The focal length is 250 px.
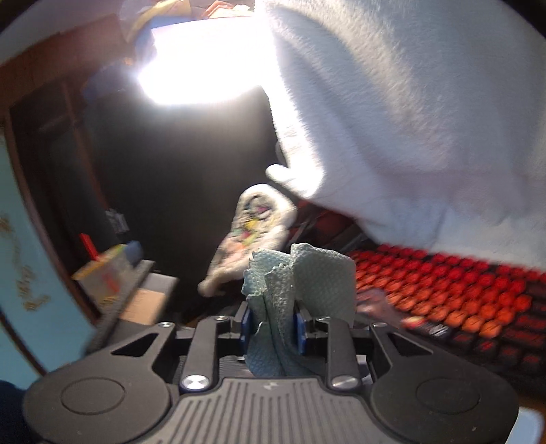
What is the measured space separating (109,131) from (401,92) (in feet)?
1.313

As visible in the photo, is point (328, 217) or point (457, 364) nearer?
point (457, 364)

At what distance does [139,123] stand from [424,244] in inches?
17.67

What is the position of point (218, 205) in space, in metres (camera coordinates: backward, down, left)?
(-0.421, -0.073, 0.088)

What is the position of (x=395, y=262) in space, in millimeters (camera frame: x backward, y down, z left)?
(-276, 16, -148)

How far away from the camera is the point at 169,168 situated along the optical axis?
0.371 meters

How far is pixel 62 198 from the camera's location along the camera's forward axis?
1.440m

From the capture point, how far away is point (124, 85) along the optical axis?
0.988 ft

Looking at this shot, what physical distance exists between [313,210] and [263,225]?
0.073 m

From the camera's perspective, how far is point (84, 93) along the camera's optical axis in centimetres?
29.4

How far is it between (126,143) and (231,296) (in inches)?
11.38

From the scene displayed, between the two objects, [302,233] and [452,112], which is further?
[302,233]

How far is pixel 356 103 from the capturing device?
246 mm

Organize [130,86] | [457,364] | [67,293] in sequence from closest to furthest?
1. [457,364]
2. [130,86]
3. [67,293]

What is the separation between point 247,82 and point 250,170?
17.4cm

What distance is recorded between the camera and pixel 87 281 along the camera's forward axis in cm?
25.8

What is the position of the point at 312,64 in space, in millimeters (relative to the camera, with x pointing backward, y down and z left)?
(-243, -221, -50)

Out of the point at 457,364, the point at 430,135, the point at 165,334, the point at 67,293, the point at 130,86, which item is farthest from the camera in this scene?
the point at 67,293

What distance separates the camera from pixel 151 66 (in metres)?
0.317

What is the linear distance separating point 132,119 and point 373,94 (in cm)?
34.6

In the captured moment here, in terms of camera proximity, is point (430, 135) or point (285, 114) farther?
point (285, 114)

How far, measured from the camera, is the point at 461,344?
0.148 m

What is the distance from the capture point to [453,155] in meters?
0.200
